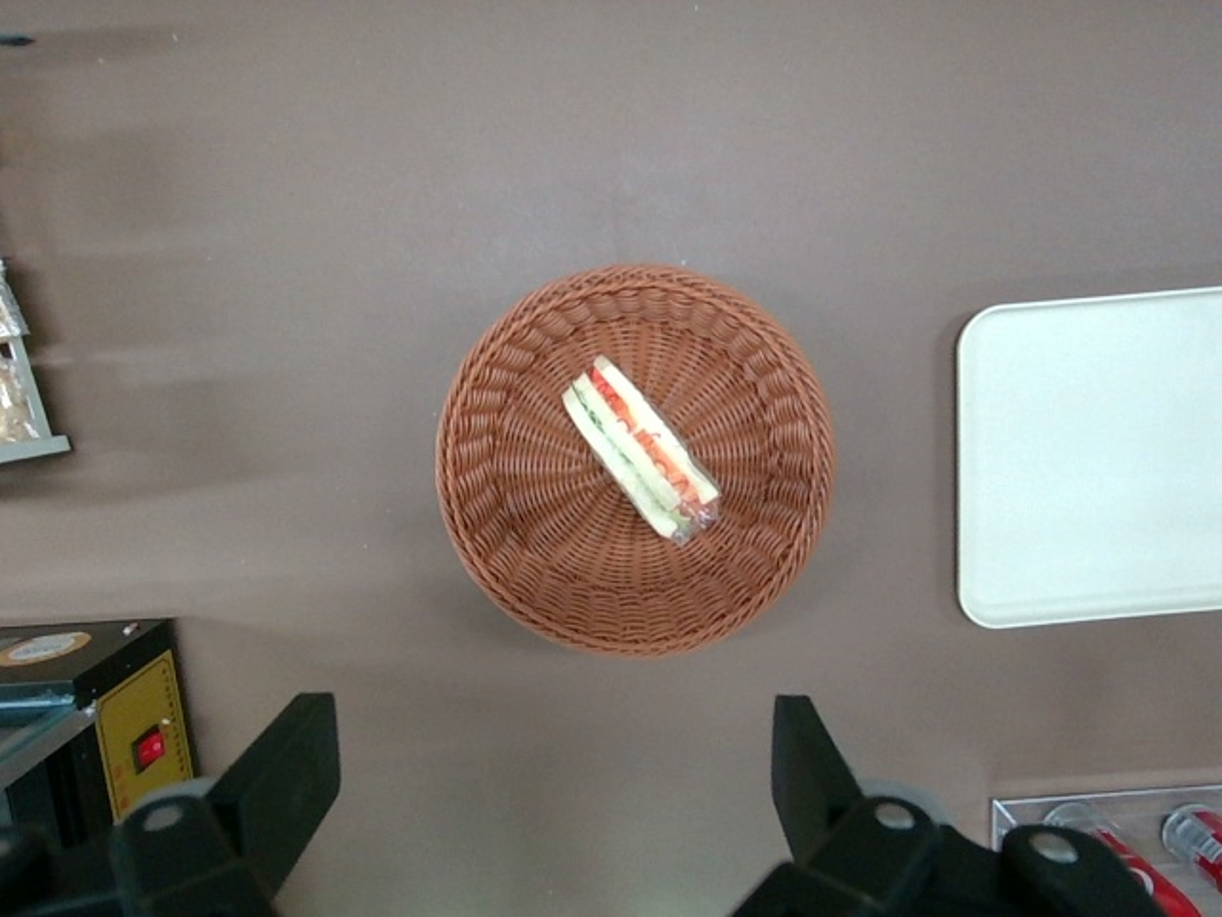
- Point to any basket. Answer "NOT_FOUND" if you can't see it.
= (516, 554)
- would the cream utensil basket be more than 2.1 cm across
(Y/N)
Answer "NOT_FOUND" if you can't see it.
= NOT_FOUND
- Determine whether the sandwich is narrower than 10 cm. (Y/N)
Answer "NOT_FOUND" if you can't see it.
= Y
